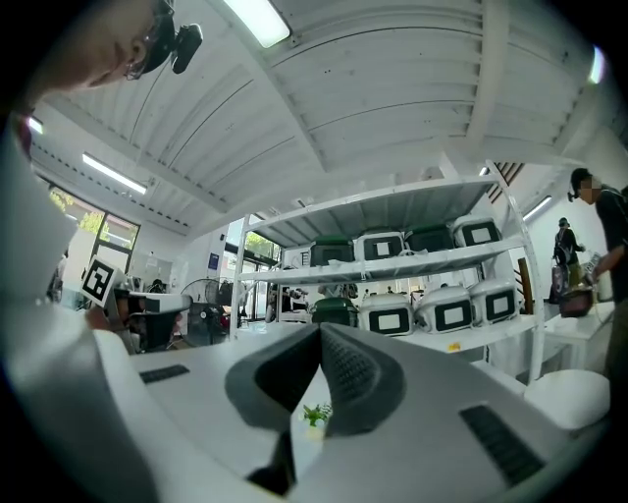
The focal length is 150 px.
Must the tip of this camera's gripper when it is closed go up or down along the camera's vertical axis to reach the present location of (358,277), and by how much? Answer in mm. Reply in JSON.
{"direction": "down", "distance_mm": 191}

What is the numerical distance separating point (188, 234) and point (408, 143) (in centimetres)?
496.7

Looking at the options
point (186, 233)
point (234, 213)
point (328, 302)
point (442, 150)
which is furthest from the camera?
point (186, 233)

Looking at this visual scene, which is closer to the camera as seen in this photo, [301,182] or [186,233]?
[301,182]

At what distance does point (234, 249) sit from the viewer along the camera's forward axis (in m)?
4.678

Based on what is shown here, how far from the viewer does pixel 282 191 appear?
6.642 ft

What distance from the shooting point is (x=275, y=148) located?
61.82 inches

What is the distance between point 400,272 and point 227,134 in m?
2.277

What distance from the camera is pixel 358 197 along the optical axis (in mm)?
868

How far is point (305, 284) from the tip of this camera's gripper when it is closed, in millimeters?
1410

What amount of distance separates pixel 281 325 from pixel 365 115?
2.247 metres

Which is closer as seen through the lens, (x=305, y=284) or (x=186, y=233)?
(x=305, y=284)

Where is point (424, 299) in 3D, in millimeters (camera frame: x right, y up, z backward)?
(637, -293, -755)

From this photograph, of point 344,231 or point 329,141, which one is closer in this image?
point 344,231

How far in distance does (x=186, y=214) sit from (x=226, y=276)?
2234mm

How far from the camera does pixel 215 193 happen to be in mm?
2211

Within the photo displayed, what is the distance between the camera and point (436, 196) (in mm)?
809

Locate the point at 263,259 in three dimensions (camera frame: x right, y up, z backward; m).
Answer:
(-2.295, -0.393, -5.960)

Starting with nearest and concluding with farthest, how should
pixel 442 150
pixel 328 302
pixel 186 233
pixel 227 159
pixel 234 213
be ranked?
pixel 328 302 < pixel 442 150 < pixel 227 159 < pixel 234 213 < pixel 186 233

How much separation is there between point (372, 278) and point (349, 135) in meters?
1.574

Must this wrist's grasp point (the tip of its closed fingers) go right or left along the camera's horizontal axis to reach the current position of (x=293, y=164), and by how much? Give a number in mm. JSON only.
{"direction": "left", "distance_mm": 323}

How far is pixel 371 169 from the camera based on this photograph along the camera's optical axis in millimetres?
1584

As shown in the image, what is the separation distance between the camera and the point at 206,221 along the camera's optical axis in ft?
9.264

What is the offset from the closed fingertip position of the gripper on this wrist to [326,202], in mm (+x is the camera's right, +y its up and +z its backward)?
(60, 369, -847)

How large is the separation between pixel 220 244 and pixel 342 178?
166.92 inches

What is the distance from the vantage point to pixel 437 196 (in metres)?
0.809

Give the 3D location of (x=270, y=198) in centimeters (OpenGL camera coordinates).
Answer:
(-71.8, 77.2, -208.9)
